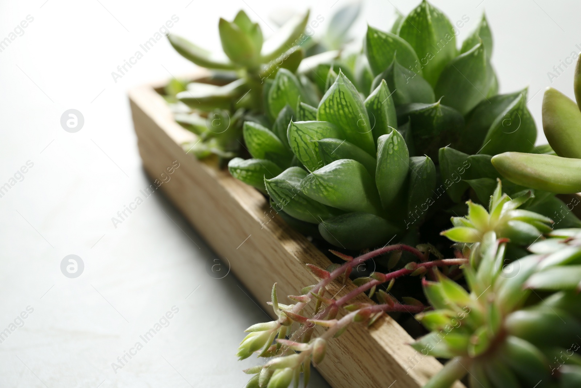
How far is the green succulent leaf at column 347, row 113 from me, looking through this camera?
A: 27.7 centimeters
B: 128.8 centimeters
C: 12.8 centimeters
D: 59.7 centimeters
A
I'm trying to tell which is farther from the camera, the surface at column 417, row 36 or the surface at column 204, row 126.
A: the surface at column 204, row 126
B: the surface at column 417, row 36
A
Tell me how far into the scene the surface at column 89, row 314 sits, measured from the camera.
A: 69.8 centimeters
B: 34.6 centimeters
B
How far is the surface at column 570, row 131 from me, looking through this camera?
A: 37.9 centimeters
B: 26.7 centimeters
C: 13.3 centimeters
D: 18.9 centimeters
B
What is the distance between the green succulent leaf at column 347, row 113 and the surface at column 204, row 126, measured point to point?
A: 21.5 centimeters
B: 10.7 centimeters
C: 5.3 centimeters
B
